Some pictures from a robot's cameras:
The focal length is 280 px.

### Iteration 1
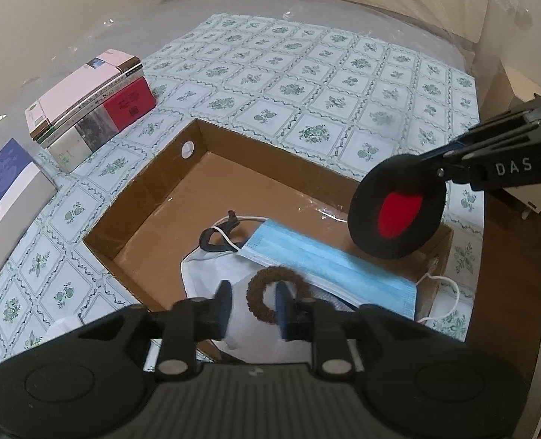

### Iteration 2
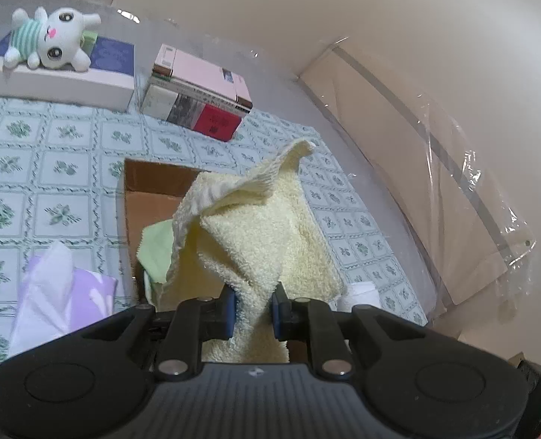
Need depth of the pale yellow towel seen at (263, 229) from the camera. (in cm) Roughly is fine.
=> 15 cm.
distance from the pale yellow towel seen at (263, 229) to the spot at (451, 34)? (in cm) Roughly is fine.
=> Around 161 cm.
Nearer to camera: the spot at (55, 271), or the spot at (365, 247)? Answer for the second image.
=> The nearer one is the spot at (55, 271).
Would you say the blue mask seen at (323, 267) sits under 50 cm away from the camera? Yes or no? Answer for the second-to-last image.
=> Yes
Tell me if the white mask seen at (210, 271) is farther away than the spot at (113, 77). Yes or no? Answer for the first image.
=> No
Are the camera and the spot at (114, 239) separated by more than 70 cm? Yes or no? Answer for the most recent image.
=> No
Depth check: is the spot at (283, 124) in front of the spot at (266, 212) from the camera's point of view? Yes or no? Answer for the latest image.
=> No
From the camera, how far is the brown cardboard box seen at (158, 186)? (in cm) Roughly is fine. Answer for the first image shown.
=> The brown cardboard box seen at (158, 186) sits about 34 cm away.
